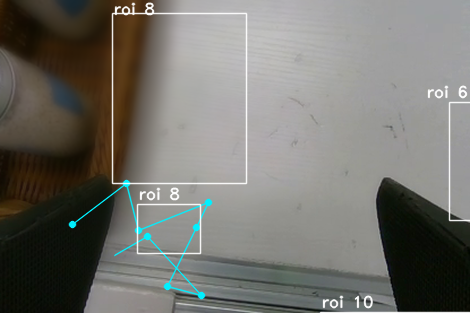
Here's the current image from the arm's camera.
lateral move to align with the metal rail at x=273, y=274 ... 0.015 meters right
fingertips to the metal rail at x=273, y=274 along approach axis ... 0.066 meters
